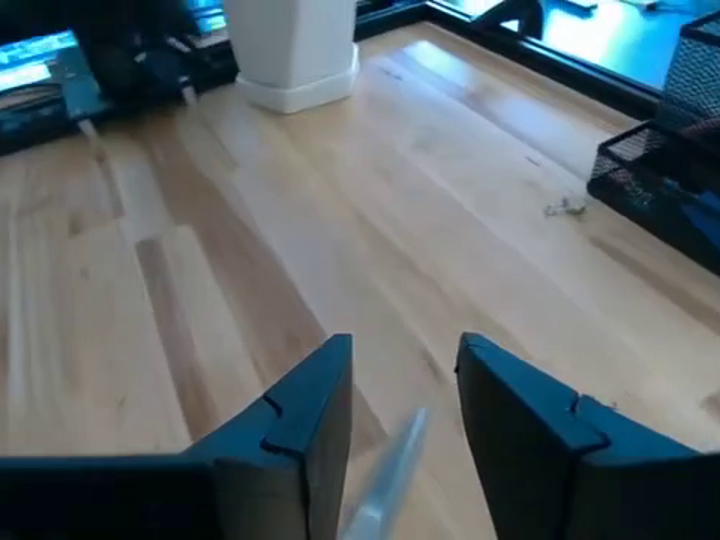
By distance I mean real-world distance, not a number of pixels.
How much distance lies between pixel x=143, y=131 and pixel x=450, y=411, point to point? approximately 41.7 cm
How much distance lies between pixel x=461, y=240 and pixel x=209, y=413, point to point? approximately 18.9 cm
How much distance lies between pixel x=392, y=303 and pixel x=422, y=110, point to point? approximately 23.8 cm
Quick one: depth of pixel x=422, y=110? approximately 45.8 cm
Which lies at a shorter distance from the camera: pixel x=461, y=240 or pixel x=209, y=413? pixel x=209, y=413
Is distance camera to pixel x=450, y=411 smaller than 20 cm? no
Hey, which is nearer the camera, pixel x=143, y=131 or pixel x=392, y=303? pixel x=392, y=303
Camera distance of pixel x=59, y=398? approximately 27.4 cm
